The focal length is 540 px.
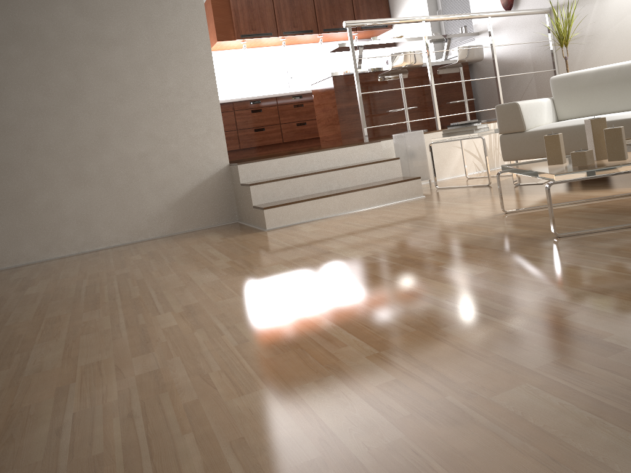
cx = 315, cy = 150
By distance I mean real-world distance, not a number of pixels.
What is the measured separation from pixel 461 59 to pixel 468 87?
83 centimetres

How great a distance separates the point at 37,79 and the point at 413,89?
4.03 m

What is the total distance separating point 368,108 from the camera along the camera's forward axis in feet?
19.9

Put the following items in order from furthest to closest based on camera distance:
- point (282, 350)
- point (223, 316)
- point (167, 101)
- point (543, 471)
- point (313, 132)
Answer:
point (313, 132) → point (167, 101) → point (223, 316) → point (282, 350) → point (543, 471)

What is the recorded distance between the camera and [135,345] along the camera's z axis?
1609 mm

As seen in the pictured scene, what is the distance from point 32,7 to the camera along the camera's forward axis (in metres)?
3.69

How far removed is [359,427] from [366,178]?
3.09 metres

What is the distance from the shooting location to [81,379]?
1405 millimetres

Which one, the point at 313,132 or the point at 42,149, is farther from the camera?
the point at 313,132

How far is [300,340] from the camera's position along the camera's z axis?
1444 mm

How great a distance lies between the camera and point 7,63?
362 cm

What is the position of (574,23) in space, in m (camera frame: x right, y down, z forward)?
(2.51, -1.23, 5.23)

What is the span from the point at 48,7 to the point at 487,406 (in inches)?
149

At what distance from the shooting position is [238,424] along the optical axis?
41.3 inches

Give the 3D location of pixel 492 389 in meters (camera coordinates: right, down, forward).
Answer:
(0.34, 0.46, 1.03)

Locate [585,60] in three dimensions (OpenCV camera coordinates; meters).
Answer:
(2.59, -0.86, 5.17)

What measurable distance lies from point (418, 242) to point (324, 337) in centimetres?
108

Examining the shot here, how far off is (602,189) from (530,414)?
2.51 meters

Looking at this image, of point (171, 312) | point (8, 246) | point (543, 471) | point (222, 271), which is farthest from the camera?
point (8, 246)

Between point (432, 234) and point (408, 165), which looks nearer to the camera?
point (432, 234)

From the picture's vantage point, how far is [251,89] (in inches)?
307

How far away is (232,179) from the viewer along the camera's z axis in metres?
4.14

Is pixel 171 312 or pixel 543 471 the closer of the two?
pixel 543 471
